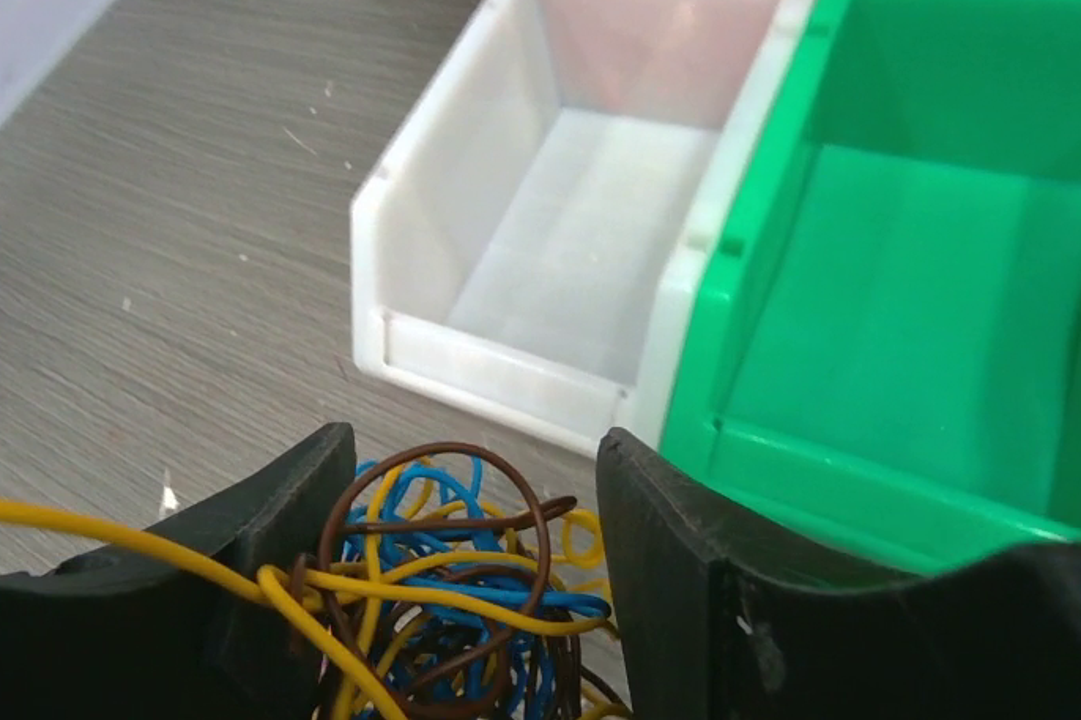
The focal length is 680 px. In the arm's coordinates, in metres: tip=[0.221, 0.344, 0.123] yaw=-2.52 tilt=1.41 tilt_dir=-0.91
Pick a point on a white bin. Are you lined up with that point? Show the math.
White bin: pixel (487, 375)
Going straight down, the gripper lands at: (561, 562)
Offset right in the image ≈ -0.014 m
Offset up in the image ≈ 0.056 m
Image right, in the arm's axes = (cos(yaw), sin(yaw)) = (cos(-2.52), sin(-2.52)) = (-0.813, -0.582)
Image up, in the arm's axes = (-sin(yaw), cos(yaw)) = (0.582, -0.813)
Move = offset right · image right + offset up · image up = -0.014 · (-0.813, -0.582) + 0.056 · (0.582, -0.813) = (0.044, -0.037) m
Goal = tip + move = (0.221, 0.344) + (0.044, -0.037) = (0.265, 0.307) m
Length of the move = √(0.044² + (-0.037)²) = 0.057 m
Lined up (within 0.02 m)? 0.057 ≥ 0.02, so no
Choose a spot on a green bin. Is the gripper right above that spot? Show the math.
Green bin: pixel (771, 462)
Going straight down, the gripper lands at: (561, 562)
Offset right in the image ≈ 0.070 m
Offset up in the image ≈ 0.014 m
Image right, in the arm's axes = (cos(yaw), sin(yaw)) = (cos(-2.52), sin(-2.52)) = (-0.813, -0.582)
Image up, in the arm's axes = (-sin(yaw), cos(yaw)) = (0.582, -0.813)
Move = offset right · image right + offset up · image up = 0.070 · (-0.813, -0.582) + 0.014 · (0.582, -0.813) = (-0.049, -0.052) m
Goal = tip + move = (0.221, 0.344) + (-0.049, -0.052) = (0.172, 0.292) m
Length of the move = √((-0.049)² + (-0.052)²) = 0.071 m
Lined up (within 0.02 m)? 0.071 ≥ 0.02, so no
